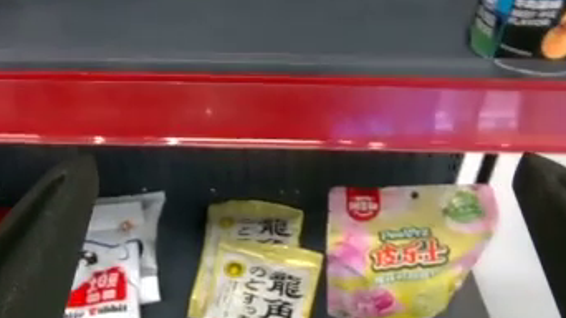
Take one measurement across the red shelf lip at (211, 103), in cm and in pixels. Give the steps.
True span ≈ 3.9 cm
Edges: (211, 146), (212, 75)
Span in pixels = √((212 - 211)² + (146 - 75)²) = 71 px
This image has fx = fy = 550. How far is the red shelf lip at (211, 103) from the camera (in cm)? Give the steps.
Distance from the camera = focal length × true span / span in pixels = 550 × 3.9 / 71 = 30.2 cm
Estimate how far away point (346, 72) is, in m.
0.291
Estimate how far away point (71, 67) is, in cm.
30.0
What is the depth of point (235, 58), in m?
0.298
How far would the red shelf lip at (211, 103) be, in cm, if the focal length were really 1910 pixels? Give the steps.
Distance from the camera = focal length × true span / span in pixels = 1910 × 3.9 / 71 = 104.9 cm
